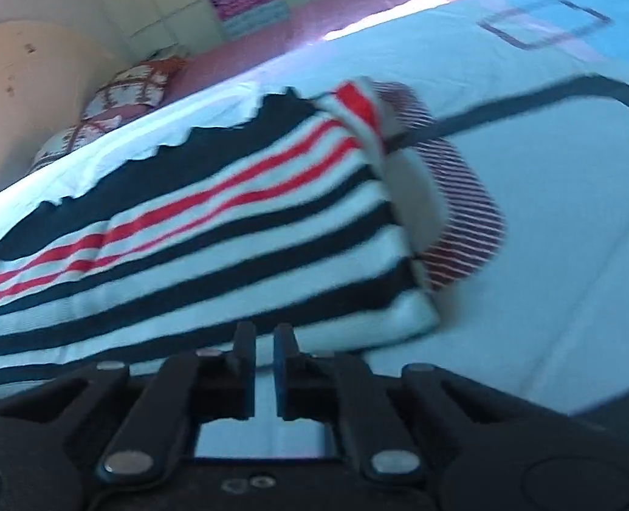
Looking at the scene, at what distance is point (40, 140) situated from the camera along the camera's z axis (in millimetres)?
1551

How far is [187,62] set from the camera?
81.06 inches

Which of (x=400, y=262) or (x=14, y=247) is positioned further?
(x=14, y=247)

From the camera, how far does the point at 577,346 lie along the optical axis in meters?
0.157

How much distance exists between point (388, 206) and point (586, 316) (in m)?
0.116

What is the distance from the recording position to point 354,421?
0.073m

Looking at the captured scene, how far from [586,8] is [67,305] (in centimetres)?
54.8

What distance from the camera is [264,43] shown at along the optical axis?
70.39 inches

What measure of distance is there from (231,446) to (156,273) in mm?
140

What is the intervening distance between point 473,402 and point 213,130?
0.403 m

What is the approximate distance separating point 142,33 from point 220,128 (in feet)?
8.384

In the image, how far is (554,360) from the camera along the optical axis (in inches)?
6.21

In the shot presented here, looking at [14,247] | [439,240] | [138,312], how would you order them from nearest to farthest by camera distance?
[439,240]
[138,312]
[14,247]

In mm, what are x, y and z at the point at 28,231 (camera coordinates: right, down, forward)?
(-314, -24, 428)

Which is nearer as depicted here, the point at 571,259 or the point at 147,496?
the point at 147,496

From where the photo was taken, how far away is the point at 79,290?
11.54 inches

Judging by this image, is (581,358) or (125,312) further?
(125,312)

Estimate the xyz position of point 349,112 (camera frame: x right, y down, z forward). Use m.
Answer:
(0.027, -0.107, 0.330)

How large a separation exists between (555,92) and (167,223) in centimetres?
30.5

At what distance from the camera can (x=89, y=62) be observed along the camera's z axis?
1.981m

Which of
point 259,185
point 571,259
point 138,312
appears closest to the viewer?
point 571,259

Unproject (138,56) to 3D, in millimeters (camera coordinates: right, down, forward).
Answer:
(-1098, -1267, 2526)

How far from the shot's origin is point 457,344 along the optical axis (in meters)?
0.181
